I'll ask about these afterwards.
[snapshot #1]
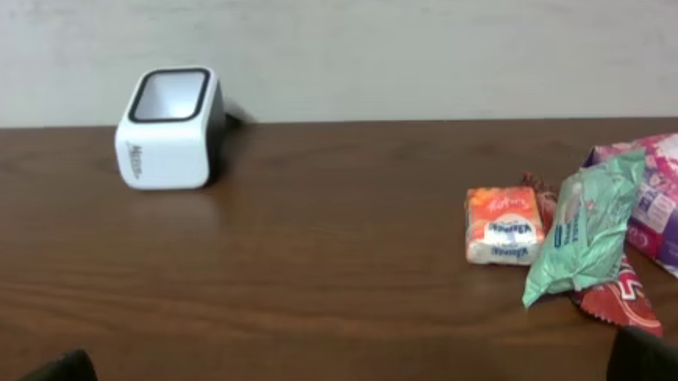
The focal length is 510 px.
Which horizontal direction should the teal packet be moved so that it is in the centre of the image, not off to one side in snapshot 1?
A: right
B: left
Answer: B: left
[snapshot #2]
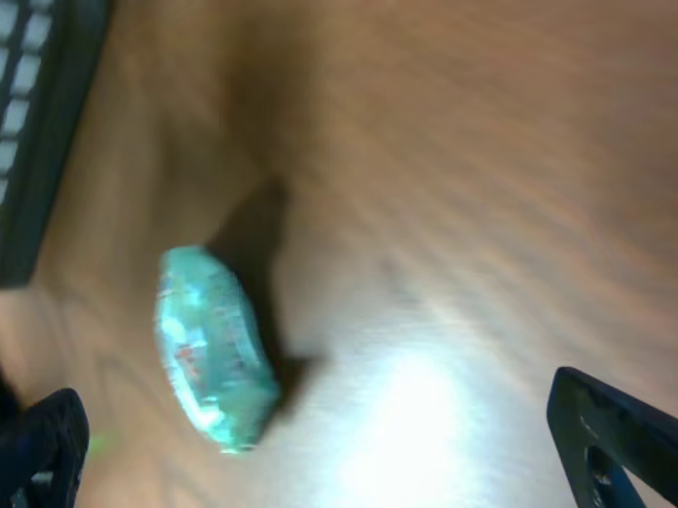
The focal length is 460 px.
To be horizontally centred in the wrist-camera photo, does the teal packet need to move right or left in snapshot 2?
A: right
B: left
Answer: A: right
